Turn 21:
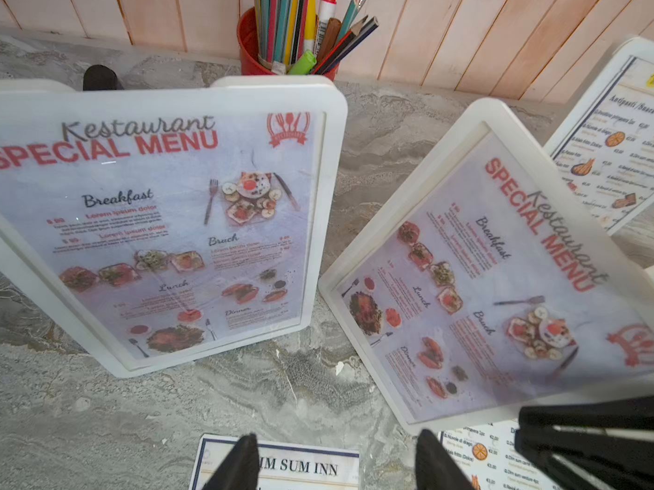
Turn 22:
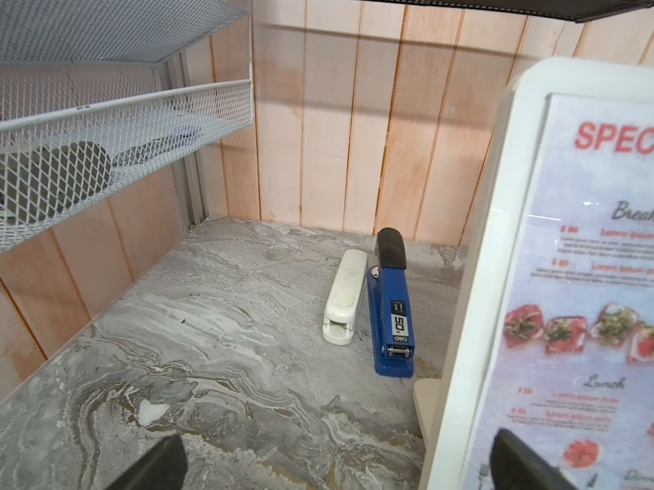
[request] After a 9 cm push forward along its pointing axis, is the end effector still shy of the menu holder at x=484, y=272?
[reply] no
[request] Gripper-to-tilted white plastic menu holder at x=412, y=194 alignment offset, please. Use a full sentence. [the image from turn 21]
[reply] The gripper is lined up with the tilted white plastic menu holder at x=412, y=194 once it moves 4.8 cm to the right and 3.7 cm up.
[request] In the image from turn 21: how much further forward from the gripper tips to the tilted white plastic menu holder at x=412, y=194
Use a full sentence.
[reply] For the fingertips to be even with the tilted white plastic menu holder at x=412, y=194, the arm must advance 13.2 cm.
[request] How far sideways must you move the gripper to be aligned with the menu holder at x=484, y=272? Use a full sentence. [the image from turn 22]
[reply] The side-to-side move that centers the gripper on the menu holder at x=484, y=272 is 5.7 cm to the right.
